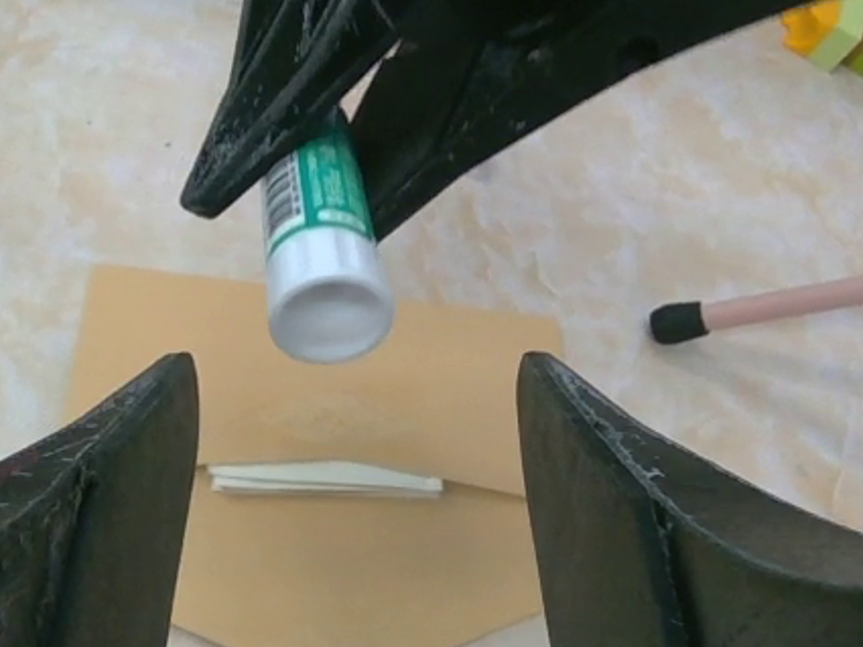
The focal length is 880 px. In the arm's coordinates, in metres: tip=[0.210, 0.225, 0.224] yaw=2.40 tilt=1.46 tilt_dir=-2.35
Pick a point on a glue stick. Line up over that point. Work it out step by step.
Glue stick: at (329, 297)
Going straight down, the gripper lands at: (358, 378)
Gap right in the image ≈ -0.010 m
Gap up in the image ≈ 0.006 m
Image right, in the arm's axes = (cos(yaw), sin(yaw)) = (cos(2.40), sin(2.40)) = (-0.737, 0.675)
Image up, in the arm's axes = (-sin(yaw), cos(yaw)) = (-0.675, -0.737)
Move = gap right × image right + gap up × image up = -0.010 × (-0.737, 0.675) + 0.006 × (-0.675, -0.737) = (0.003, -0.011) m
New position = tip + move = (0.210, 0.225) + (0.003, -0.011) = (0.213, 0.214) m
Length of the move = √(0.003² + (-0.011)²) = 0.011 m
Lined up before moving (within 0.02 m)? 0.011 < 0.02, so yes
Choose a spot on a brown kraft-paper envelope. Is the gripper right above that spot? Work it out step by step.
Brown kraft-paper envelope: at (336, 585)
Going straight down, the gripper lands at: (358, 378)
Gap right in the image ≈ 0.052 m (measured parallel to the ground, though from here the point appears left of the landing spot)
Gap up in the image ≈ 0.015 m (measured parallel to the ground, though from here the point appears below the landing spot)
Image right, in the arm's axes = (cos(yaw), sin(yaw)) = (cos(2.40), sin(2.40)) = (-0.737, 0.675)
Image up, in the arm's axes = (-sin(yaw), cos(yaw)) = (-0.675, -0.737)
Move = gap right × image right + gap up × image up = 0.052 × (-0.737, 0.675) + 0.015 × (-0.675, -0.737) = (-0.048, 0.024) m
New position = tip + move = (0.210, 0.225) + (-0.048, 0.024) = (0.162, 0.249) m
Length of the move = √((-0.048)² + 0.024²) = 0.054 m
Lined up (within 0.02 m)? 0.054 ≥ 0.02, so no
